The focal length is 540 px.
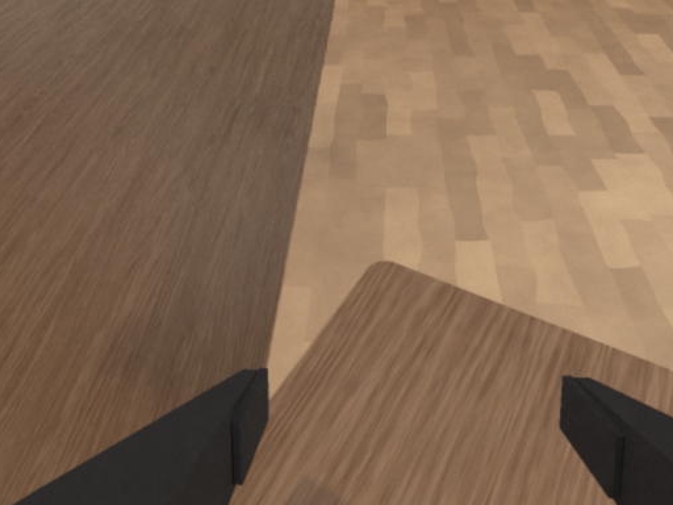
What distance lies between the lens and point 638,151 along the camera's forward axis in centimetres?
62.7

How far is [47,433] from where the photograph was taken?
3.898ft

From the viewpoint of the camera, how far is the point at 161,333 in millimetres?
1371

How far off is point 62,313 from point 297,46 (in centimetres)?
172.2

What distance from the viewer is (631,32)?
868 mm

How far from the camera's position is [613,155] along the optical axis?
62.2 centimetres

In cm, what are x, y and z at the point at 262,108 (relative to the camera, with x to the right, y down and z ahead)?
(-30.2, -58.5, 216.3)

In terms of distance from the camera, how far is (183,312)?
141.8 centimetres

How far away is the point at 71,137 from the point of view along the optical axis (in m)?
2.04

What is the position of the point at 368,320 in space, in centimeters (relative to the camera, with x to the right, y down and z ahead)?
(2.7, 5.8, 46.1)

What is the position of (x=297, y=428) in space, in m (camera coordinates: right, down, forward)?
(-0.028, 0.126, 0.393)

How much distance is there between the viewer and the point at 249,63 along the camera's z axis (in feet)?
8.07

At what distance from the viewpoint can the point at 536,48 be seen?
2.738 ft

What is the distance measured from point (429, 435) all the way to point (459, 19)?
2.549 feet

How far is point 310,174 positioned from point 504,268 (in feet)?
0.79
